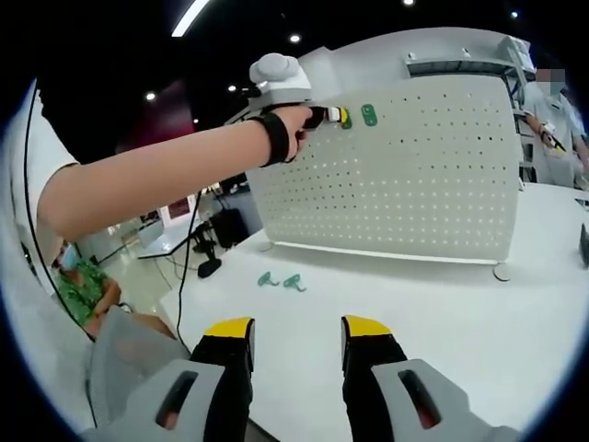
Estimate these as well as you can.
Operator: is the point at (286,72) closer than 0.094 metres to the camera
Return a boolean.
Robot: false
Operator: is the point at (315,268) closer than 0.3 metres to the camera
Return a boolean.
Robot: false
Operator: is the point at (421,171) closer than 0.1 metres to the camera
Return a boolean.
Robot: false
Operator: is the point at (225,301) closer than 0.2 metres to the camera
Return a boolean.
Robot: false
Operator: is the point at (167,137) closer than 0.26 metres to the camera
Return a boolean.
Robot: false
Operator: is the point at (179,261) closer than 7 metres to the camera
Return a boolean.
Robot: true
